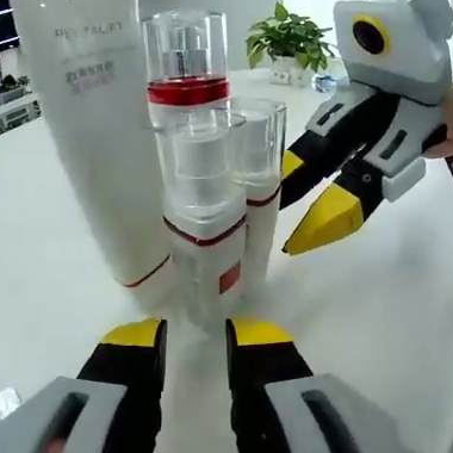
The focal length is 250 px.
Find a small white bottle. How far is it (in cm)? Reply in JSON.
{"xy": [205, 203], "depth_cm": 8.5}
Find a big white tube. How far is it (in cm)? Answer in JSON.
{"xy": [78, 26], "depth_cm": 6.9}
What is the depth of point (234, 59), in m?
2.308
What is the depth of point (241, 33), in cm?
211.8
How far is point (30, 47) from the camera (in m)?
0.060
